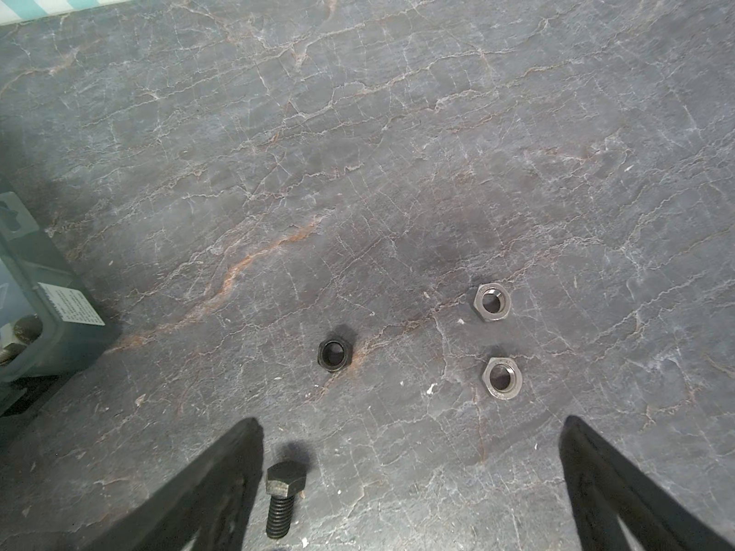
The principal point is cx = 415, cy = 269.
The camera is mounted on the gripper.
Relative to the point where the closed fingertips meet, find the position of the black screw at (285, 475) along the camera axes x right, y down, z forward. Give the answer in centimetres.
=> (-7.3, 6.7, 8.8)
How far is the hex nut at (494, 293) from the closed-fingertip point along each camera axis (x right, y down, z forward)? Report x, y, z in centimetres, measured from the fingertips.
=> (5.9, -3.1, 12.3)
